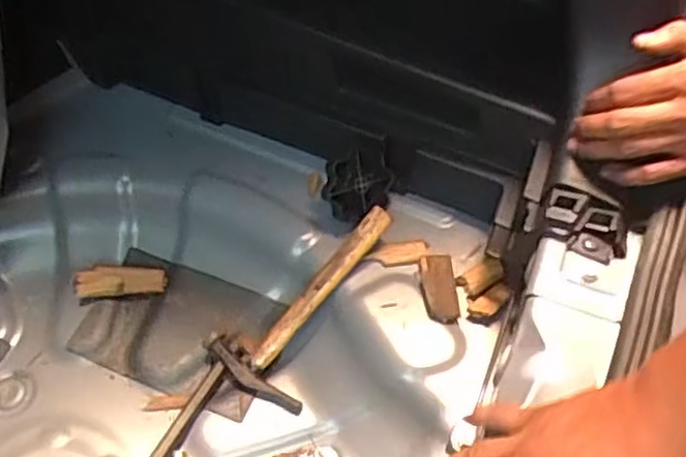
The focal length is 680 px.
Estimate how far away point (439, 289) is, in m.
0.707
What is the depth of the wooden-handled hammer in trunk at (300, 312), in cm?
73.4
